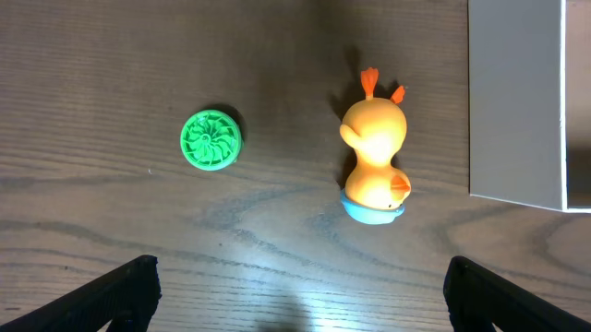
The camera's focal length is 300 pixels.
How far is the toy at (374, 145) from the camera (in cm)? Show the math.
Actual span ~ 12.2 cm
Edges: (374, 69), (376, 223)
Span in pixels = sqrt((376 - 374)**2 + (223 - 69)**2) = 154 px
Distance from the camera = focal length * actual span / span in pixels = 300 * 12.2 / 154 = 23.8 cm
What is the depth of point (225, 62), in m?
0.280
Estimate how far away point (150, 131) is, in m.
0.280
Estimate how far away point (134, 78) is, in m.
0.279
